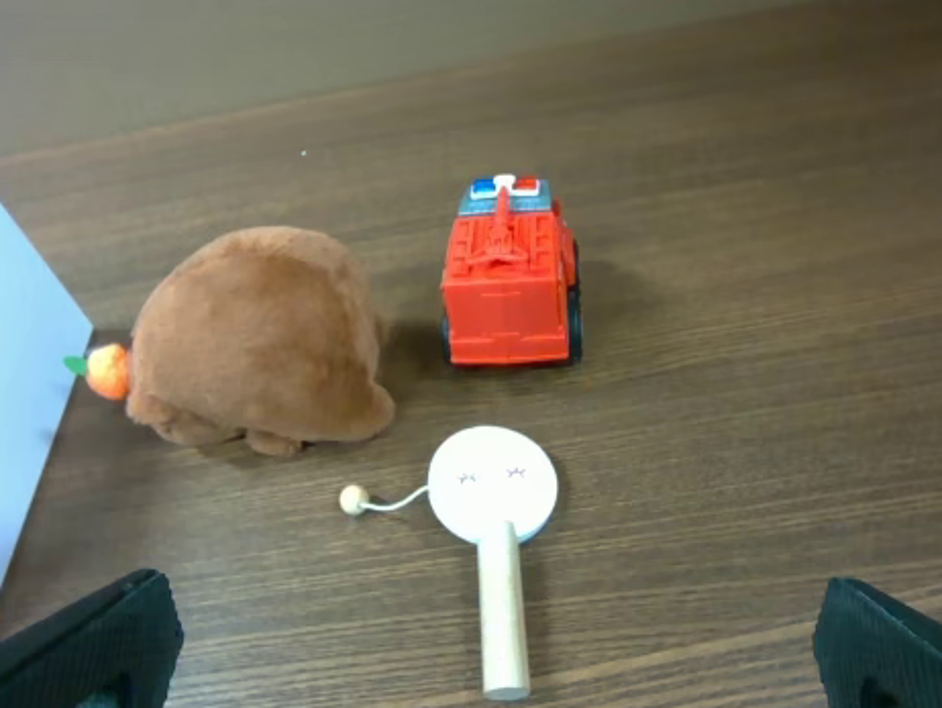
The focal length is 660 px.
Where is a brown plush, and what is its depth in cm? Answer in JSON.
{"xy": [259, 327], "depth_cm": 25.4}
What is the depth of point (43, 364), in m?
0.32
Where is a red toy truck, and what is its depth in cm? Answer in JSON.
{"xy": [512, 319], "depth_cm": 27.2}
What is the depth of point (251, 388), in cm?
26.1
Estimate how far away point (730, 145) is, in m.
0.43
